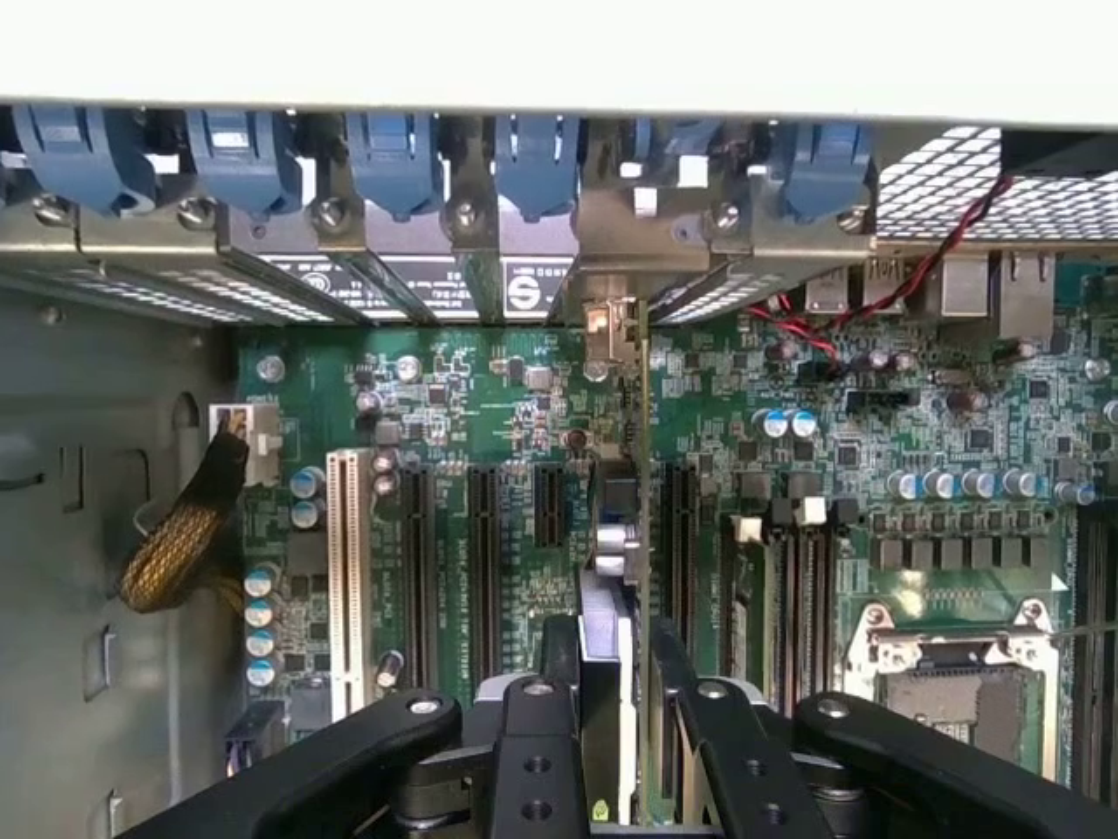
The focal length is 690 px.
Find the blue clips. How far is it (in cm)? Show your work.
Location: (537, 158)
Endpoints: (493, 166), (575, 169)
Span in the image = sqrt((575 - 493)**2 + (169 - 166)**2) = 82 px
Physical span ~ 1.1 cm
Depth = focal length * physical span / span in the image = 690 * 1.1 / 82 = 9.3 cm
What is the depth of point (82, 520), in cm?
14.7
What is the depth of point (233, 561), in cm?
20.9
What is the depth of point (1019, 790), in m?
0.09
